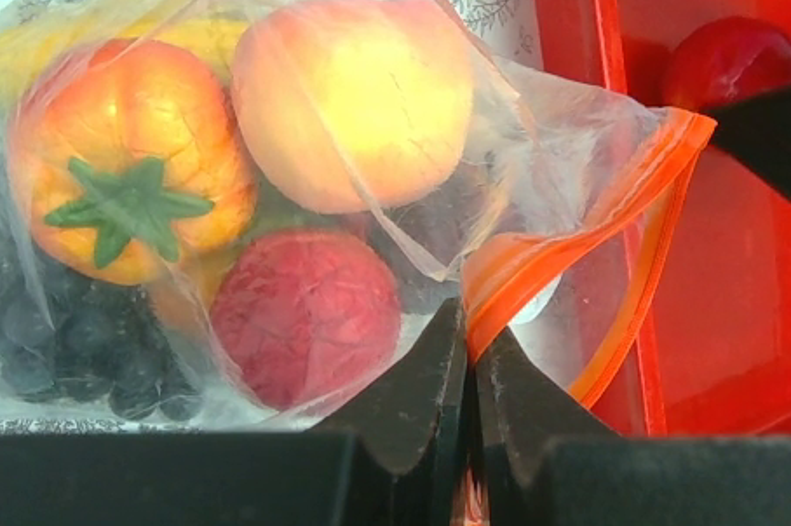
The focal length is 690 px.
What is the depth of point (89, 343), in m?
0.24
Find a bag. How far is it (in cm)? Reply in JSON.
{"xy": [234, 162], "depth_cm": 21.3}
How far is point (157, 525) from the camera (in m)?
0.03
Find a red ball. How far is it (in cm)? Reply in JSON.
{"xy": [307, 319], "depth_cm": 22.1}
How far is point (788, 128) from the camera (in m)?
0.33
